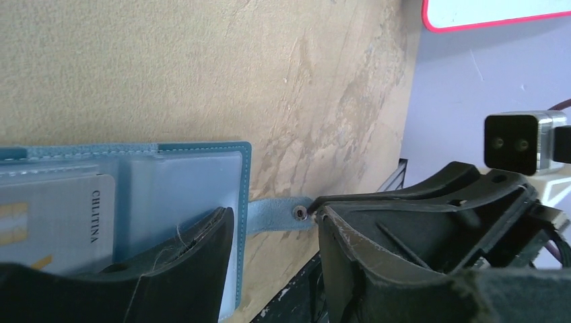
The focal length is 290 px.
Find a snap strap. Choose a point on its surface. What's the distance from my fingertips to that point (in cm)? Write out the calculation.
Where the fingertips would meet: pixel (274, 213), depth ~ 14.8 cm
Snap strap: pixel (273, 217), depth ~ 20.8 cm
Forward = object depth - fingertip depth = 20.8 - 14.8 = 6.0 cm
Right of the fingertips ~ -0.4 cm
Down from the fingertips ~ 1.3 cm
Distance = sqrt(forward**2 + right**2 + down**2) = sqrt(6.0**2 + (-0.4)**2 + 1.3**2) = 6.2 cm
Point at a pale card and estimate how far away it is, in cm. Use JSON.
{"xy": [54, 215], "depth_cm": 8.3}
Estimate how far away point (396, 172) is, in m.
0.564
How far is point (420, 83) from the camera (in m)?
0.531
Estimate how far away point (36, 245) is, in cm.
8.1
